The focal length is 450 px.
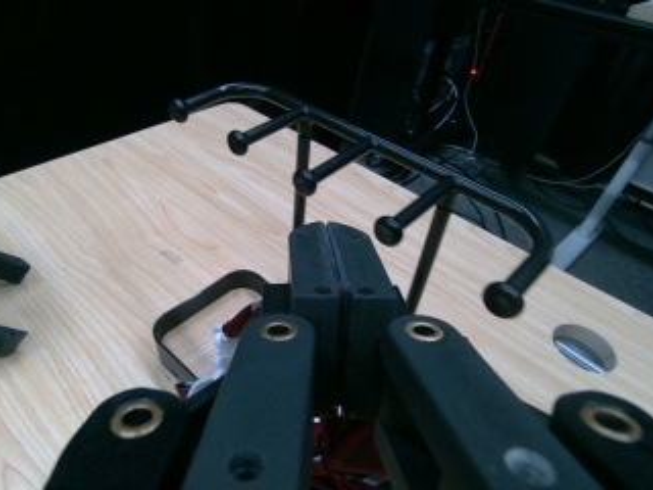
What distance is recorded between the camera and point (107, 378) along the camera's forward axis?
0.307 m

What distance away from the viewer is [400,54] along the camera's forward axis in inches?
58.16

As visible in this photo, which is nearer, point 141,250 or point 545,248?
point 545,248

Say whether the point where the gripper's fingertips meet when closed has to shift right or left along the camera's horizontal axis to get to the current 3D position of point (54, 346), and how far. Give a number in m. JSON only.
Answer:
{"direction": "left", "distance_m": 0.207}

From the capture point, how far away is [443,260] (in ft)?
1.480

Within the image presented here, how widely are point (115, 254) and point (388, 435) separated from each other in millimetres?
385

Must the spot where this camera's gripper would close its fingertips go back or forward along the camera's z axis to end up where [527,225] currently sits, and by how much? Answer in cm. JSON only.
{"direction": "forward", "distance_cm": 6.8}

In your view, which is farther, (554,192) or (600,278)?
(554,192)

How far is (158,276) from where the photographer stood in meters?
0.387

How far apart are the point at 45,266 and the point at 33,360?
0.101 meters

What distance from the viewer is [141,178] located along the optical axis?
49.3cm

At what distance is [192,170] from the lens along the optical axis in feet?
1.698

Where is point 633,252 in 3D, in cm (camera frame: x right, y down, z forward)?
(106.2, 2.5, 162.7)

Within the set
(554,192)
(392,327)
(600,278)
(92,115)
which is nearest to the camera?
(392,327)

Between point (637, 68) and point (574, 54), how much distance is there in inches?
16.98

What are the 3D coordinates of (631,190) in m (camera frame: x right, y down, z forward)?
(1.197, -0.214, 1.845)

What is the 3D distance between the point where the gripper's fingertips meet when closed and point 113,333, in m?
0.286

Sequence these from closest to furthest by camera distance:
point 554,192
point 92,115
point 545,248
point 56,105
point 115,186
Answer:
point 545,248, point 115,186, point 56,105, point 92,115, point 554,192

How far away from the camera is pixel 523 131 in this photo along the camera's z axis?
1.548 meters

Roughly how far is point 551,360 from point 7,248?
0.488m

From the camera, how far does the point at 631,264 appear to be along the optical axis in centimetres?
157.2

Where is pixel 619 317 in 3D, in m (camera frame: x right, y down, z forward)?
(0.264, 0.066, 0.423)

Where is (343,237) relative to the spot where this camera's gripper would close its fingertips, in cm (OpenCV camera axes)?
(0.5, -0.8, 0.5)

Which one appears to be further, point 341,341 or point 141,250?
point 141,250

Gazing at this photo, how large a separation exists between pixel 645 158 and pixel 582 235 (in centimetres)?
29.6

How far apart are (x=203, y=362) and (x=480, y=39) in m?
1.826

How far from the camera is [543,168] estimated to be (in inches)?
78.13
